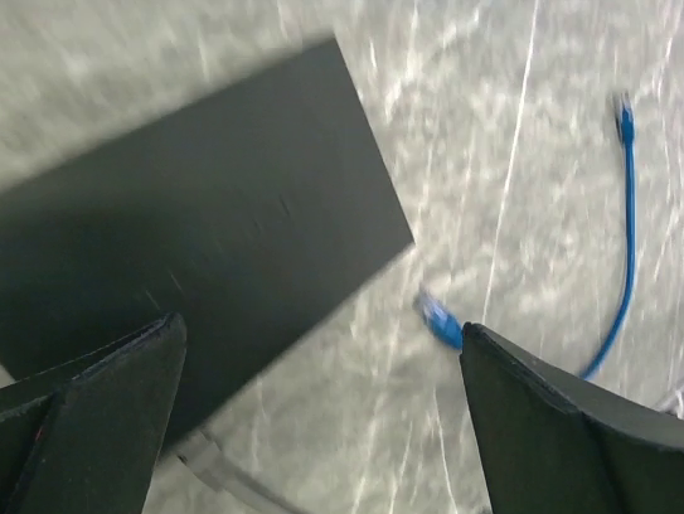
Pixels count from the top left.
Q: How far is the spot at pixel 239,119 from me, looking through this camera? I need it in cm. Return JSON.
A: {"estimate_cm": 17.4}
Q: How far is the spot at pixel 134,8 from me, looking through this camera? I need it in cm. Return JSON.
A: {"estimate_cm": 17.5}
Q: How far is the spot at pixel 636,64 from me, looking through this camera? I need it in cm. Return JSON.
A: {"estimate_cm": 43.1}
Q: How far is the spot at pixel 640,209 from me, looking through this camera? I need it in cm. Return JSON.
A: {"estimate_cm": 45.5}
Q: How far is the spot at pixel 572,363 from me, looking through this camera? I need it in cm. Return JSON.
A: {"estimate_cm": 39.2}
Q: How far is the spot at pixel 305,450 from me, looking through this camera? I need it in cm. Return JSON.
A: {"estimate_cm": 23.2}
